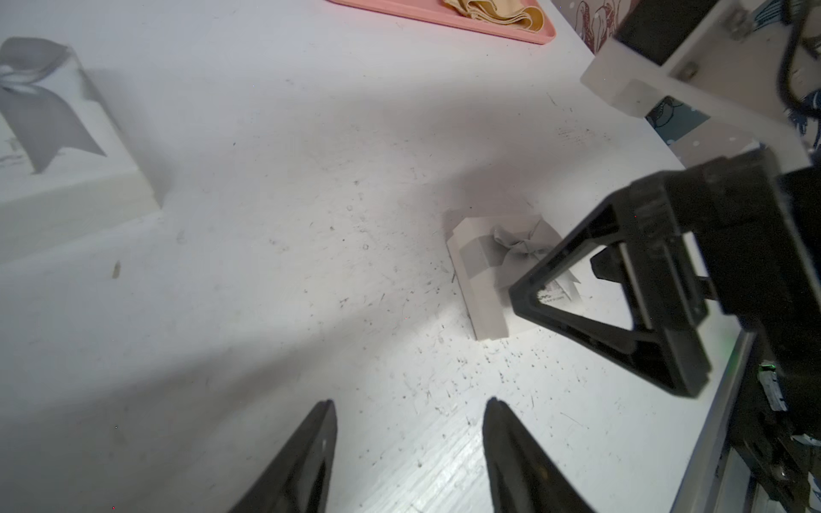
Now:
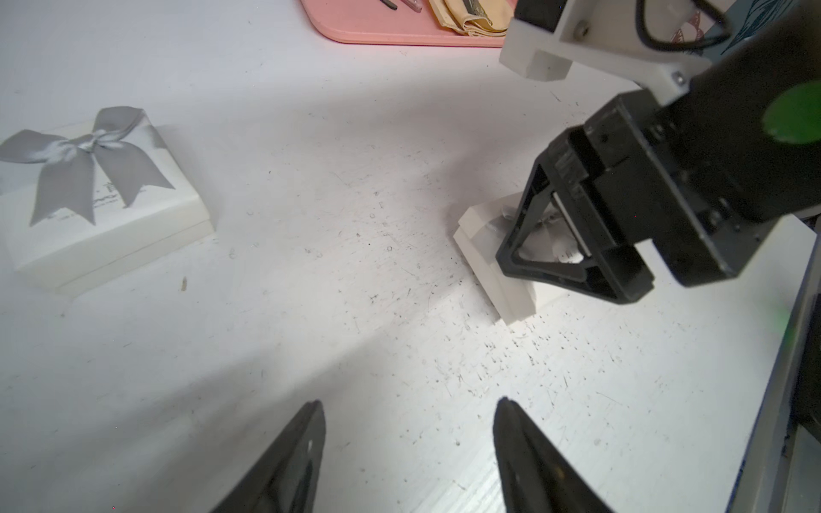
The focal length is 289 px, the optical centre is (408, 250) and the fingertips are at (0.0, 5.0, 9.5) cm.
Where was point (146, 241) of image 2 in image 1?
[66, 215]
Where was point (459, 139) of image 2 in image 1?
[451, 132]
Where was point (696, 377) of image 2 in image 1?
[651, 400]
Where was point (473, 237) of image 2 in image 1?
[463, 247]
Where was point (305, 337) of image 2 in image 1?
[262, 341]
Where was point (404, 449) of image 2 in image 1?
[362, 471]
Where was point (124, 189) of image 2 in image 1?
[35, 149]
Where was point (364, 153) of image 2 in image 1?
[347, 135]
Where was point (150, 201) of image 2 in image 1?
[71, 168]
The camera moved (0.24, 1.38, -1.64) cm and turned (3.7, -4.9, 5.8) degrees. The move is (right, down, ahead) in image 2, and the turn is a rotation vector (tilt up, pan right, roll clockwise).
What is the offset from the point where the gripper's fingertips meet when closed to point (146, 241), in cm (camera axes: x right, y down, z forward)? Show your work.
In image 1: (66, 215)
Lens distortion: small
With the camera's turn undone = (66, 215) rotated by (-3.7, 4.9, -5.8) degrees = (120, 266)
Disparity in x = 120 - 146 = -26 px
Pixels from centre = 120 - 408 = -288 px
Depth = (focal length * move right - pixels from centre * move ahead) / disparity = (289 * 0.24 - (-288) * (-1.64)) / (-26) = (69.36 - 472.32) / (-26) = -402.96 / (-26) = 15.5 cm
Right of the camera = (x - centre x) * depth / focal length = (146 - 408) * 15.5 / 289 = -14.1 cm
Down from the camera = (y - centre y) * depth / focal length = (241 - 250) * 15.5 / 289 = -0.5 cm
Offset = (right, down, depth) - fingertips = (-14.1, -0.5, 15.5) - (0.0, 5.0, 9.5) = (-14.1, -5.5, 6.0) cm
Between the fingers? no
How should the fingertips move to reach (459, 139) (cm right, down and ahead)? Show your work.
In image 1: (451, 132)
Lens distortion: small
With the camera's turn undone = (451, 132) rotated by (-3.7, 4.9, -5.8) degrees = (464, 147)
Disparity in y = 147 - 139 = 8 px, too small to triangulate
Estimated depth ≈ 29.3 cm
Right of the camera ≈ 5.1 cm
Down from the camera ≈ -10.6 cm
Offset = (right, down, depth) - fingertips = (5.1, -10.6, 29.3) - (0.0, 5.0, 9.5) = (5.1, -15.6, 19.8) cm
Between the fingers? no
